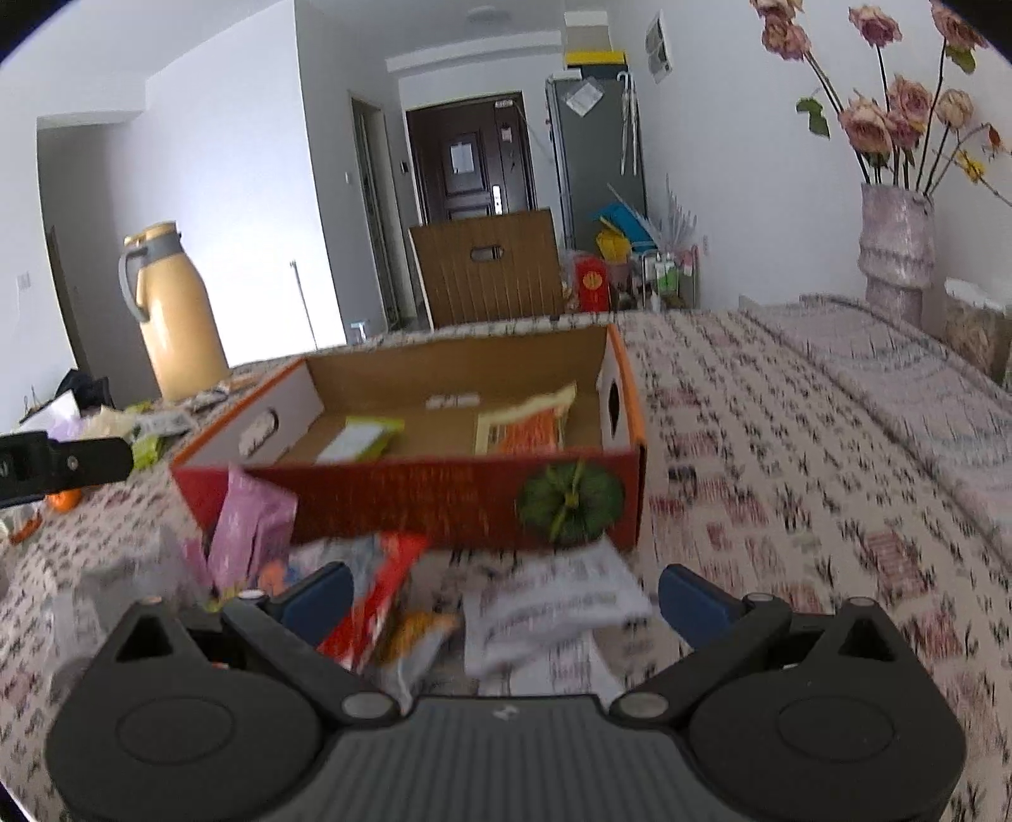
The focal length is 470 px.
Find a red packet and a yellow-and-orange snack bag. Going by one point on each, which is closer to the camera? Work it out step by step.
Red packet: pixel (380, 595), depth ≈ 20.0 cm
Yellow-and-orange snack bag: pixel (525, 424), depth ≈ 38.2 cm
Comparison: 20.0 < 38.2
Closer: red packet
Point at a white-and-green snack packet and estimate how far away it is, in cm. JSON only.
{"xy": [358, 440], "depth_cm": 37.3}
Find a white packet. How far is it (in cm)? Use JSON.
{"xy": [551, 607], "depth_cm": 19.4}
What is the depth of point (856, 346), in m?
0.479
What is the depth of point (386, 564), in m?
0.209
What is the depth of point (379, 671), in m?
0.186
